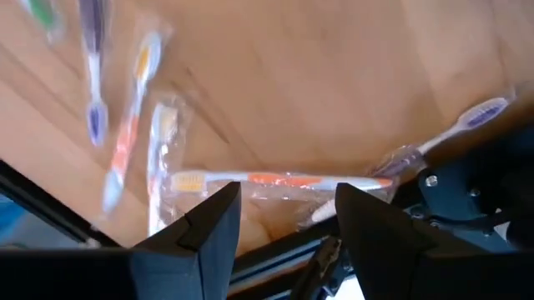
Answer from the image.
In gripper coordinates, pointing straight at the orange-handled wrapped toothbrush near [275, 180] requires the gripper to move down.
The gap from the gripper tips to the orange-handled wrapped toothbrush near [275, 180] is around 5.0 in.
